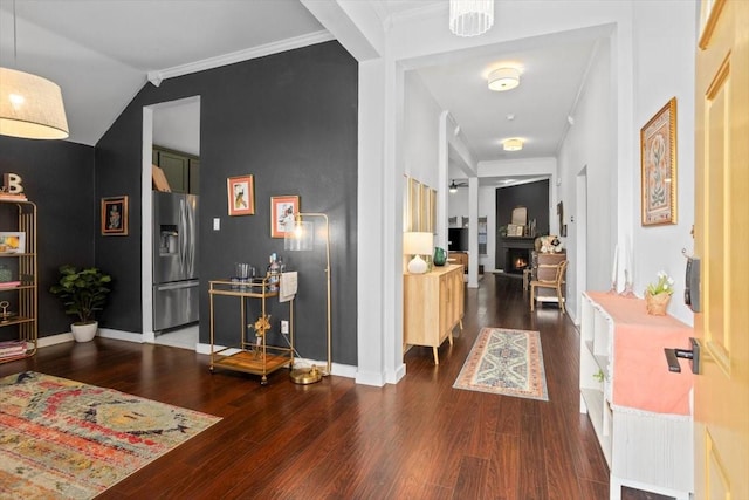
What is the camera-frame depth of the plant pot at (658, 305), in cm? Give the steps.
Edge pixels: (644, 299), (671, 299)
Actual size across the view ≈ 13.2 cm
Apparent size = 671 - 644 = 27 px
Focal length ≈ 390 px
Depth = focal length · actual size / apparent size = 390 · 13.2 / 27 = 190.7 cm
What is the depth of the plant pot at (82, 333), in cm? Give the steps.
Edge pixels: (71, 330), (97, 330)
Actual size across the view ≈ 31.9 cm
Apparent size = 97 - 71 = 26 px
Depth = focal length · actual size / apparent size = 390 · 31.9 / 26 = 478.5 cm
